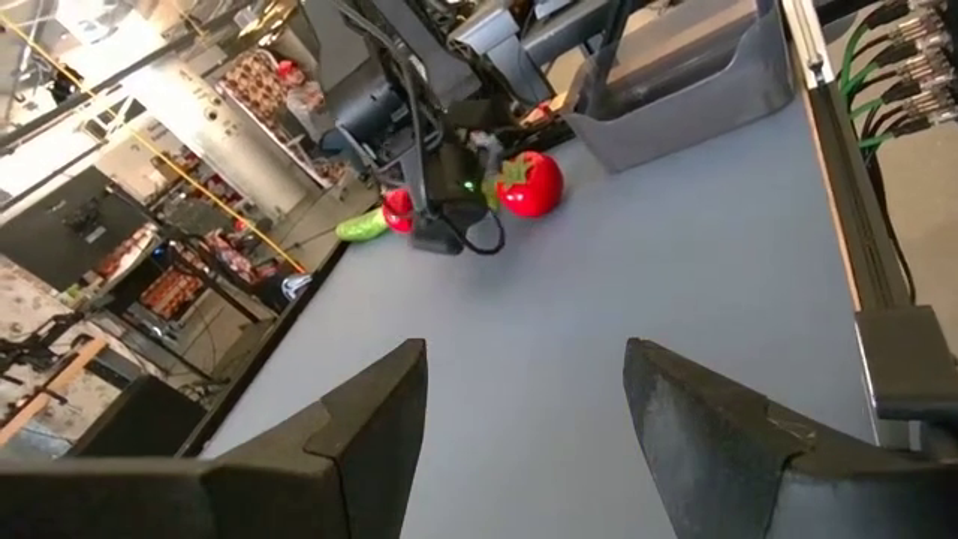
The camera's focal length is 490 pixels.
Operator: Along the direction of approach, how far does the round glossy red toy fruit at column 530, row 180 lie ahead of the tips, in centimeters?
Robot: Close to 41.3 centimeters.
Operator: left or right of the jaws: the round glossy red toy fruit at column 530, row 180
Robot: Going by the photo, right.
